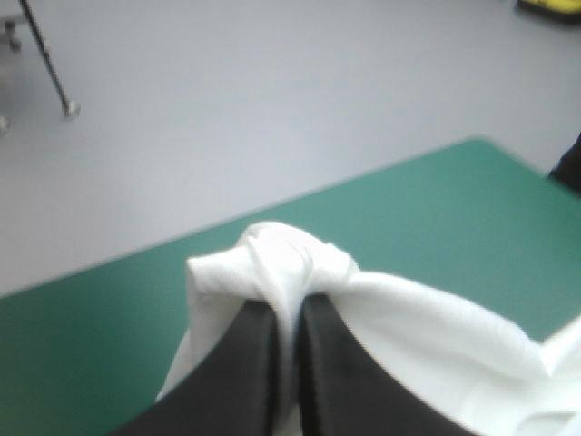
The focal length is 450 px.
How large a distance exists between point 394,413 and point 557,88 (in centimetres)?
240.0

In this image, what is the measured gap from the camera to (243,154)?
69.94 inches

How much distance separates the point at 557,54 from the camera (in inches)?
90.64

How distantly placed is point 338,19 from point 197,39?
834mm

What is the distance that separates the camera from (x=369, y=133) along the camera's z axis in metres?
1.859

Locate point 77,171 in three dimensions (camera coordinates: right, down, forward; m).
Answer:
(-0.806, -0.094, 1.745)

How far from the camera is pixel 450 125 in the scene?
188.5 cm

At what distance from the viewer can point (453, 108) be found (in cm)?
197.2

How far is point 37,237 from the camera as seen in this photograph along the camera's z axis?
4.930ft

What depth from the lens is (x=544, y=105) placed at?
1960 millimetres

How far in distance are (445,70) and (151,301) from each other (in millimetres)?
1995

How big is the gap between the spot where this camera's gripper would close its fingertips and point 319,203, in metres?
0.652

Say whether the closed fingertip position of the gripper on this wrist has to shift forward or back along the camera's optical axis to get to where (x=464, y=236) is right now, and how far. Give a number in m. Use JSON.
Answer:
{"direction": "forward", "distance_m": 0.581}

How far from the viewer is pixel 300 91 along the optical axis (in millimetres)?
2114

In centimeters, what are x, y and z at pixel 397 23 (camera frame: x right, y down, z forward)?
(63.9, -100.0, 261.8)

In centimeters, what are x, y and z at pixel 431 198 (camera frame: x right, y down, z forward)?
(24.8, 0.5, 77.1)

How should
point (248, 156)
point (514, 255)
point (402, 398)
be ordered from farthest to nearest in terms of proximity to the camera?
point (248, 156)
point (514, 255)
point (402, 398)

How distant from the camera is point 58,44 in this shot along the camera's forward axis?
8.257 ft

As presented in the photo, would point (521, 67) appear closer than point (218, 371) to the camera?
No

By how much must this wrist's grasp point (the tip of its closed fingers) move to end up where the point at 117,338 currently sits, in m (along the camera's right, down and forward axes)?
(-0.228, 0.160, 0.487)

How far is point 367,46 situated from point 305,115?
2.394ft

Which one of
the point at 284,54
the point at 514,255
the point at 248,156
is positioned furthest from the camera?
the point at 284,54

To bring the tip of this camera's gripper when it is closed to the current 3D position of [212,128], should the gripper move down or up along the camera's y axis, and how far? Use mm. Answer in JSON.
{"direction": "up", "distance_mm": 318}

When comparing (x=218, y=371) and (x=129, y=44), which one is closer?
(x=218, y=371)

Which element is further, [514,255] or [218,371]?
[514,255]

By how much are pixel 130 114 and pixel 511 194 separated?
5.540 ft

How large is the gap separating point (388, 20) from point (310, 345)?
282.6 centimetres
